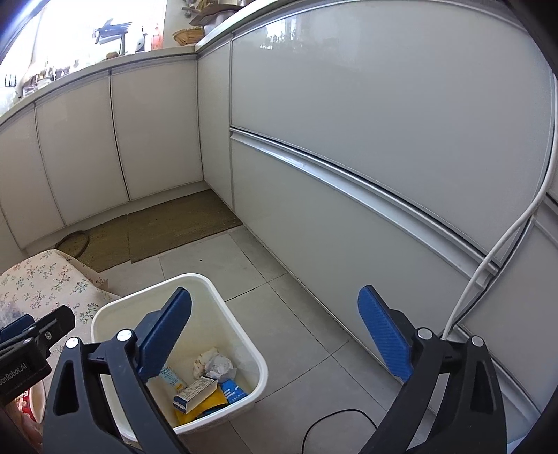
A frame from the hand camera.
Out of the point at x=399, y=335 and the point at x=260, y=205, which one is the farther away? The point at x=260, y=205
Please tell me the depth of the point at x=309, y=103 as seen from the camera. About 32.8 cm
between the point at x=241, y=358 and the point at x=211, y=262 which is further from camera The point at x=211, y=262
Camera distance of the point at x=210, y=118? About 73.8 cm
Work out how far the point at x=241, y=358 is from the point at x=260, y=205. About 40.9 cm
